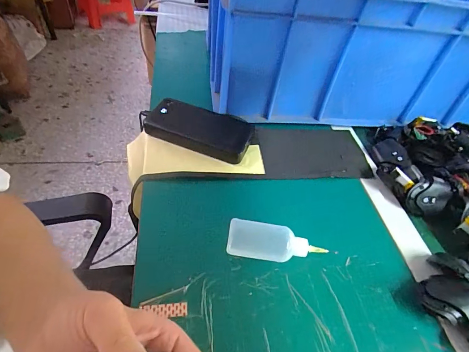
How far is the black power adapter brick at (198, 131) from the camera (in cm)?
43.4
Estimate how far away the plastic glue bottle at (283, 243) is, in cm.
31.8
